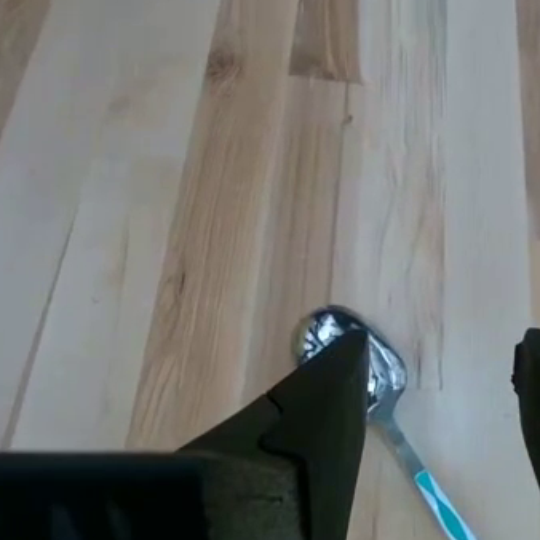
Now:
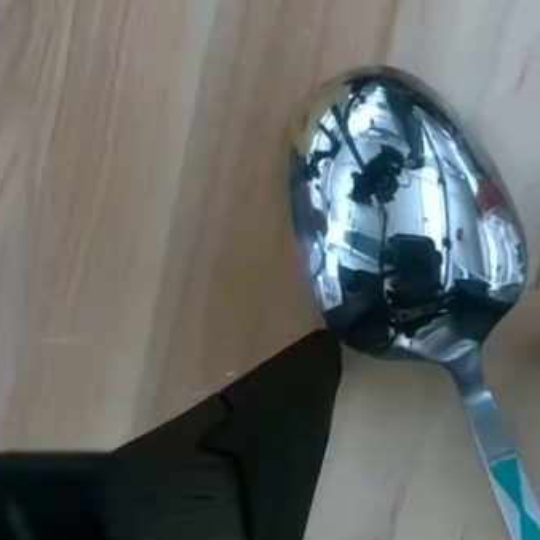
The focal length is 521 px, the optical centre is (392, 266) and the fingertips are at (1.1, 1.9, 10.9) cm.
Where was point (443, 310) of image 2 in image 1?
[374, 396]
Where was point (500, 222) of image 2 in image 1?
[392, 357]
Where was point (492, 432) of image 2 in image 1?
[412, 459]
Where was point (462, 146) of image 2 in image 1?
[370, 331]
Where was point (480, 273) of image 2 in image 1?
[387, 379]
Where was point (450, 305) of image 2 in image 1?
[376, 394]
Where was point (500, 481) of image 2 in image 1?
[422, 485]
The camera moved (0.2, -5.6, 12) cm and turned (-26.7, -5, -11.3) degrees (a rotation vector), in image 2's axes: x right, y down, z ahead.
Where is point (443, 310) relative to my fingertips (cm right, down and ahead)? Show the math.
Same point in image 1: (374, 396)
Lens distortion: small
Without the rotation = (374, 396) rotated by (26.7, 5, 11.3) degrees = (419, 149)
Disparity in y = 149 - 310 = -161 px
Pixels from centre = 149 - 266 = -117 px
Depth = (focal length * move down - pixels from centre * move ahead) / disparity = (521 * (-5.6) - (-117) * 12) / (-161) = (-2917.6 - (-1404)) / (-161) = -1513.6 / (-161) = 9.4 cm
Right of the camera = (x - centre x) * depth / focal length = (443 - 392) * 9.4 / 521 = 0.9 cm
Down from the camera = (y - centre y) * depth / focal length = (310 - 266) * 9.4 / 521 = 0.8 cm
Offset = (right, down, depth) - fingertips = (0.9, 0.8, 9.4) - (1.1, 1.9, 10.9) = (-0.2, -1.1, -1.5) cm
Between the fingers? maybe
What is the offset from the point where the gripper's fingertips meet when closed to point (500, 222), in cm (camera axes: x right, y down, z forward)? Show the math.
Same point in image 1: (392, 357)
Lens distortion: small
Without the rotation = (392, 357) rotated by (26.7, 5, 11.3) degrees = (445, 113)
Disparity in y = 113 - 222 = -109 px
Pixels from centre = 113 - 266 = -153 px
Depth = (focal length * move down - pixels from centre * move ahead) / disparity = (521 * (-5.6) - (-153) * 12) / (-109) = (-2917.6 - (-1836)) / (-109) = -1081.6 / (-109) = 9.9 cm
Right of the camera = (x - centre x) * depth / focal length = (500 - 392) * 9.9 / 521 = 2.1 cm
Down from the camera = (y - centre y) * depth / focal length = (222 - 266) * 9.9 / 521 = -0.8 cm
Offset = (right, down, depth) - fingertips = (2.1, -0.8, 9.9) - (1.1, 1.9, 10.9) = (1.0, -2.7, -1.0) cm
Between the fingers? no
